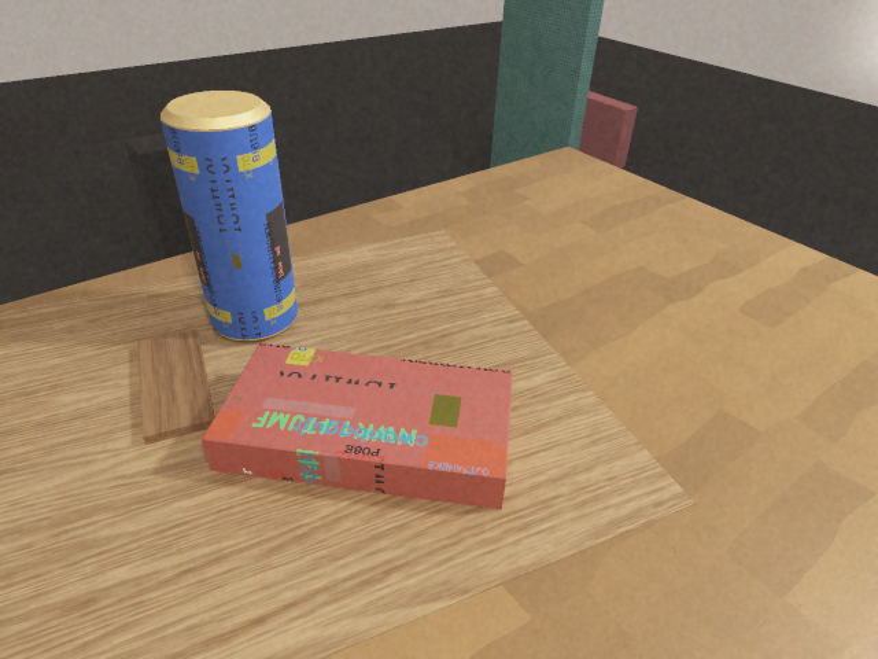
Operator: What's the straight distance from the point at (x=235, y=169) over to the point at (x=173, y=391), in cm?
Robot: 12.1 cm.
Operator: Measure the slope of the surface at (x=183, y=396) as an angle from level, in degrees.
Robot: 0 degrees.
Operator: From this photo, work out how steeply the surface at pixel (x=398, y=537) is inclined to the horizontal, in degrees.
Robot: 0 degrees.
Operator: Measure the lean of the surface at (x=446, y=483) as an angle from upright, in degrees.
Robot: 0 degrees.
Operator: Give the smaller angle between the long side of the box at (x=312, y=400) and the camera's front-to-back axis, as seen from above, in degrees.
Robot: 83 degrees.
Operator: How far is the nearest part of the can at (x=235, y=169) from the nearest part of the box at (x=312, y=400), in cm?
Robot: 2.7 cm.
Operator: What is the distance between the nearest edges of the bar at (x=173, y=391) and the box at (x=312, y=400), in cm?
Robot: 1.0 cm.
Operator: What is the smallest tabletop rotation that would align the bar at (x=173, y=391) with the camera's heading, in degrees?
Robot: 24 degrees.
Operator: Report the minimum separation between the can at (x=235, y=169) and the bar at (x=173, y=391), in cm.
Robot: 0.8 cm.
